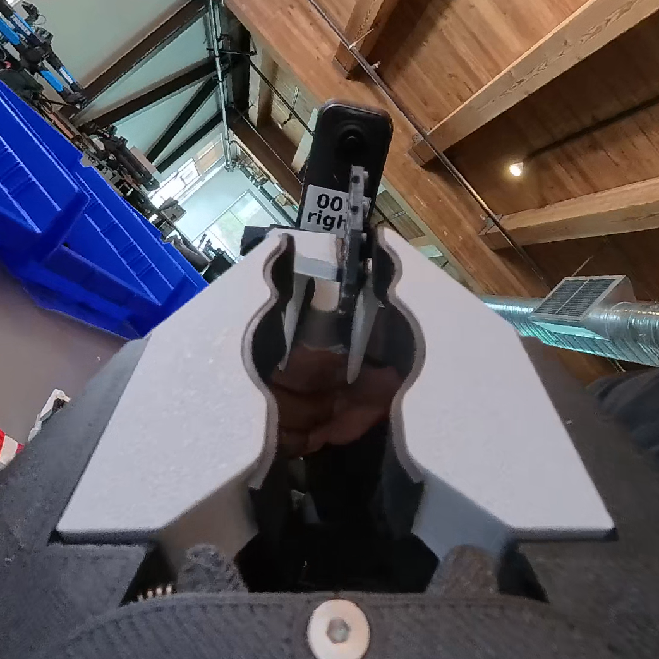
Checking: how far is point <4, 212> from my camera right now in centimetres? Roughly is fine. Don't use digits. Forty-two centimetres
How far from the camera would you say the thin dark grey Lego plate at <355, 209> is in centimetres? Roughly is fine. Don't use digits. Fifteen centimetres
Depth to point <96, 651>, please. Answer in centimetres. Roughly is fine. Don't use digits. Five centimetres
Give me the range from the camera to point <527, 445>. Answer in centimetres. Roughly is fine. Don't use digits. Seven centimetres
What's the range from the camera to point <644, 127> in centimetres? Roughly is fine. Don't use digits. Three hundred ten centimetres
Does point <59, 522> fall at a range of less than 13 centimetres from the camera? (yes/no) Yes
